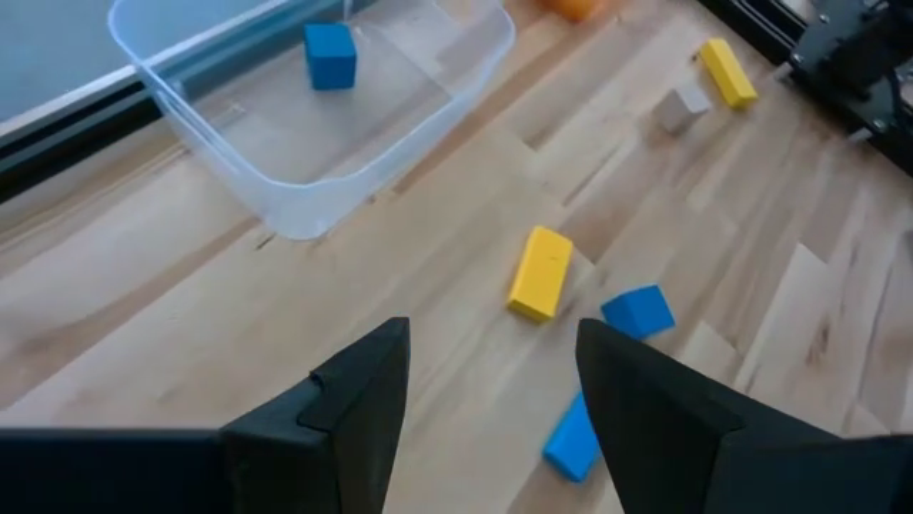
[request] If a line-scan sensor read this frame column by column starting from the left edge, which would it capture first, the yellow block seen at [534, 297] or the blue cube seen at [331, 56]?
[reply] The blue cube.
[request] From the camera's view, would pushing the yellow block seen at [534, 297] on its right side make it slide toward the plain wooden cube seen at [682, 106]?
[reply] No.
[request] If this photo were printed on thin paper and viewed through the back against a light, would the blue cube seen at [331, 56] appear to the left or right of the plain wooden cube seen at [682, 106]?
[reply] Right.
